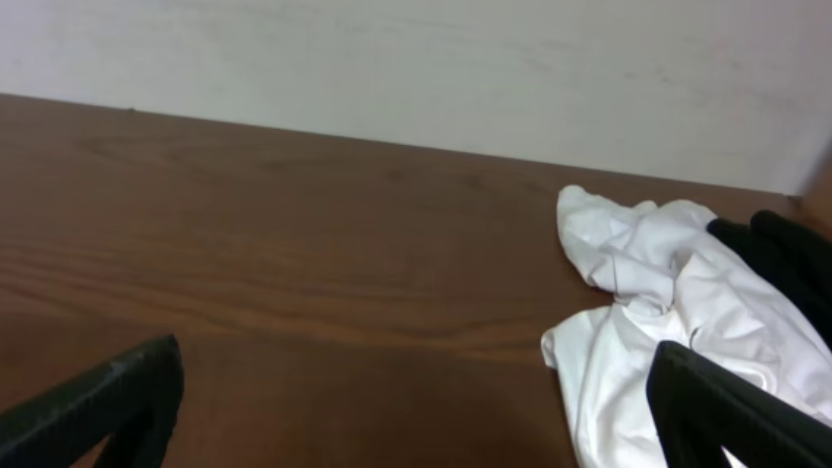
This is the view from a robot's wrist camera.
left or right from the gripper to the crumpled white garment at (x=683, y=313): right
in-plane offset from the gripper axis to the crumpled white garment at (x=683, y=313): 19.4 cm right, then 14.5 cm down
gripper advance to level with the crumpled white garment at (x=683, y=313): 20.9 cm
